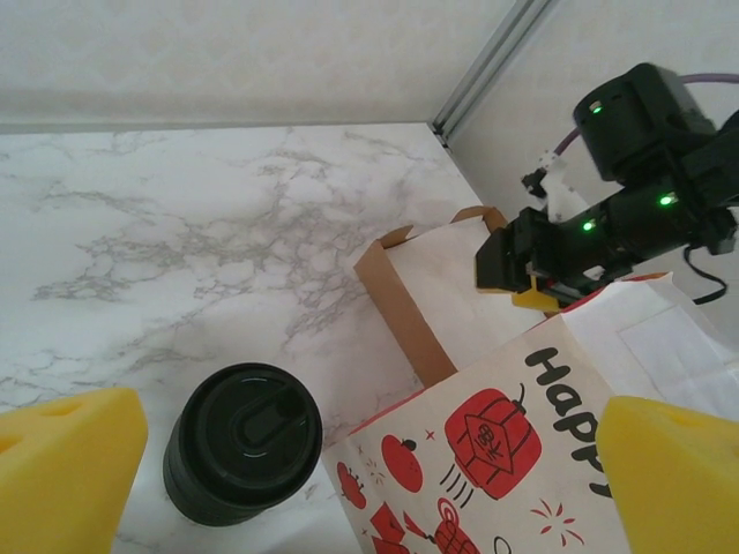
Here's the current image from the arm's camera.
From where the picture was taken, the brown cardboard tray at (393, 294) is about 18.0 inches away.
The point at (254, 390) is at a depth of 11.0 inches.
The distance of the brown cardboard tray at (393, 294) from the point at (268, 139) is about 9.9 inches.
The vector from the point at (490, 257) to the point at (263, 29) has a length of 12.9 inches.
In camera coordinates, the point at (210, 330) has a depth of 15.4 inches.
